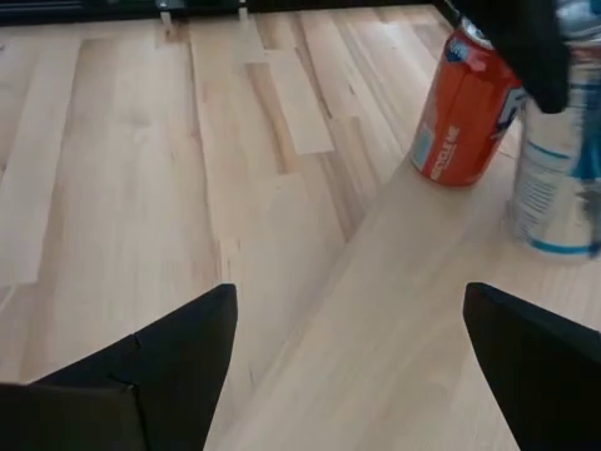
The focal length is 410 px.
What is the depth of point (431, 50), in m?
0.57
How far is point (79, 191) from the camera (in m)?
0.38
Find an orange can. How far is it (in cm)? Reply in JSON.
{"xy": [460, 112], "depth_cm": 28.3}
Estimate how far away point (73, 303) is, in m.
0.31
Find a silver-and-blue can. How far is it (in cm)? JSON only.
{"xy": [582, 138], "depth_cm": 18.7}
